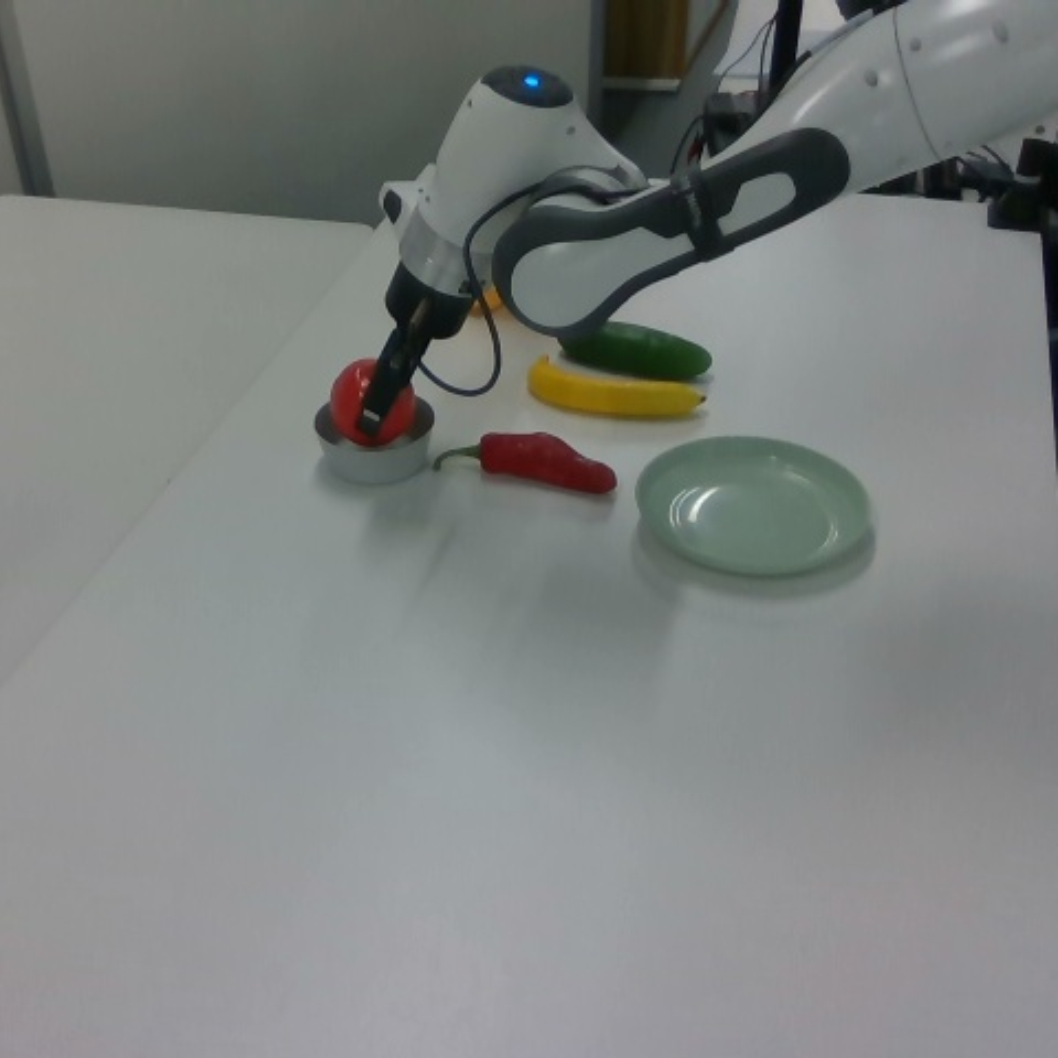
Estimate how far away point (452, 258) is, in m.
1.097
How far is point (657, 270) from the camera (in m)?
0.968
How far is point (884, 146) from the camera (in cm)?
91.0
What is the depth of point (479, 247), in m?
1.090
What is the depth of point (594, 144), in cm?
103.6
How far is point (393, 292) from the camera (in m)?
1.160
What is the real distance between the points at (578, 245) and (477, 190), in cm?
12.1
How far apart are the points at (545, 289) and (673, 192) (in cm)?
11.2
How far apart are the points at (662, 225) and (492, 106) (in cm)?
16.8
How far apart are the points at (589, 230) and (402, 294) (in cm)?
22.4
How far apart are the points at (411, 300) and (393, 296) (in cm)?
2.3
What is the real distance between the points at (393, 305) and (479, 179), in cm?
15.5
